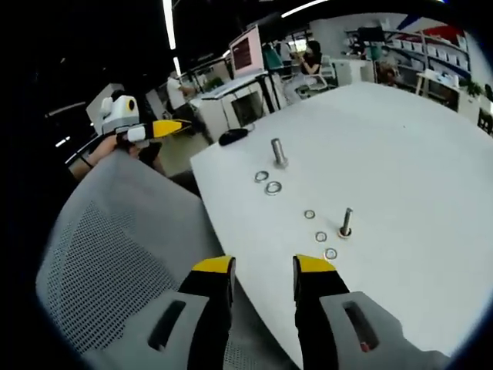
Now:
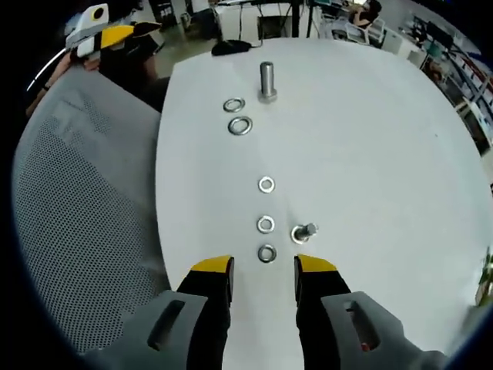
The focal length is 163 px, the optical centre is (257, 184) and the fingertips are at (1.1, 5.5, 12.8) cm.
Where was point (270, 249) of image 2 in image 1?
[333, 249]
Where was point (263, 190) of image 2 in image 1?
[308, 218]
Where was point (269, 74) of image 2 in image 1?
[278, 147]
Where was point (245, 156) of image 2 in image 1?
[286, 204]
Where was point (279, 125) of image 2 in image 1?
[299, 178]
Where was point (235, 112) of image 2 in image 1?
[264, 181]
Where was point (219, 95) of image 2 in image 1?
[245, 173]
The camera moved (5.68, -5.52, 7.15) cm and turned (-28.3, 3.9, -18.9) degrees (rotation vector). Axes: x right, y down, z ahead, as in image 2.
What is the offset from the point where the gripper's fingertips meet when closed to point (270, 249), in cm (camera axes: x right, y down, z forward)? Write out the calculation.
Match in image 1: (333, 249)
Lens distortion: too large to triangulate
Depth by eye ≈ 15.9 cm
Right of the camera ≈ 1.4 cm
Down from the camera ≈ 6.8 cm
From the fingertips = (right, down, depth) − fingertips = (1.4, 6.8, 15.9) − (1.1, 5.5, 12.8) = (0.3, 1.3, 3.1) cm
Is that point where the fingertips would close? no
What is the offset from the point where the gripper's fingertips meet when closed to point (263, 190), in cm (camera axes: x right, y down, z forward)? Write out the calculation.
Match in image 1: (308, 218)
Lens distortion: too large to triangulate
Depth by eye ≈ 18.3 cm
Right of the camera = (x − centre x) × depth / focal length = (263 − 257) × 18.3 / 163 = 0.7 cm
Down from the camera = (y − centre y) × depth / focal length = (190 − 184) × 18.3 / 163 = 0.7 cm
From the fingertips = (right, down, depth) − fingertips = (0.7, 0.7, 18.3) − (1.1, 5.5, 12.8) = (-0.4, -4.8, 5.5) cm
Is that point where the fingertips would close? no
